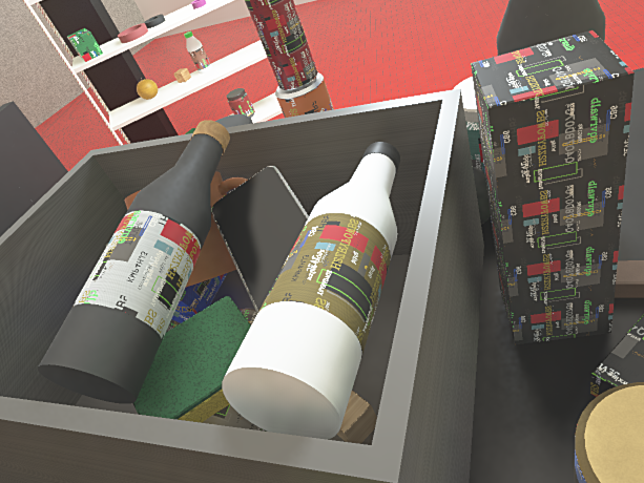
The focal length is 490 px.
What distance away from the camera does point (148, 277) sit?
315 millimetres

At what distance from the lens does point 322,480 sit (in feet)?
0.644

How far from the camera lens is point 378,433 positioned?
0.634 ft

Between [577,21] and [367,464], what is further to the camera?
[577,21]

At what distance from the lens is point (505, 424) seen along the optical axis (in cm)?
34.9

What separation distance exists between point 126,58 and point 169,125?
1.105 ft

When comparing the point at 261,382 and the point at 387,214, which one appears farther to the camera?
the point at 387,214

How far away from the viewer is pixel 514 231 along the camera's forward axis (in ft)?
1.033

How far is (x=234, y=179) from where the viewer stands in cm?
43.5

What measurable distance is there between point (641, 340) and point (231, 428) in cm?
28.5

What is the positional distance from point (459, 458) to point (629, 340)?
149 millimetres

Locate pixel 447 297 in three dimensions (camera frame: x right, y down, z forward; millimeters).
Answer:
(73, 33, 284)

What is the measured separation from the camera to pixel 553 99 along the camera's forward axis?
0.834 ft

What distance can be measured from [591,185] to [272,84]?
8.778 feet

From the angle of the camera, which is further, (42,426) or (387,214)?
(387,214)

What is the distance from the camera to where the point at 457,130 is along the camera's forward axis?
352 mm

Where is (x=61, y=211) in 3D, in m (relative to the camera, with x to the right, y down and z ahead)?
(-0.262, -0.030, 0.491)
